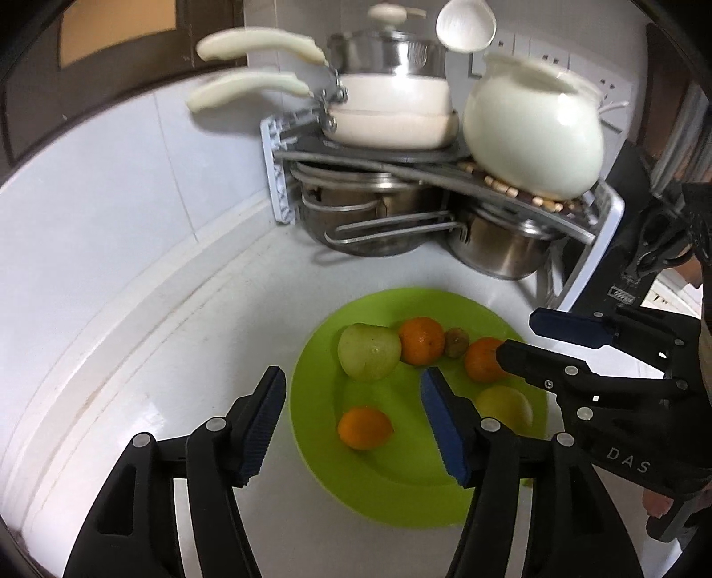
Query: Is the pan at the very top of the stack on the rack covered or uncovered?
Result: It is covered with a lid.
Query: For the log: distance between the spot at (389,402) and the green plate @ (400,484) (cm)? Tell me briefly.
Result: Close to 7 centimetres.
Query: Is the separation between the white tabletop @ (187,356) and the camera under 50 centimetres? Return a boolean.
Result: True
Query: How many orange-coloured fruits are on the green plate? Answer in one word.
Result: Three
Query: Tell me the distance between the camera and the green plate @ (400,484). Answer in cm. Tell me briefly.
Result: Roughly 16 centimetres.
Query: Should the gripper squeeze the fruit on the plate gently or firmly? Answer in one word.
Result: Gently
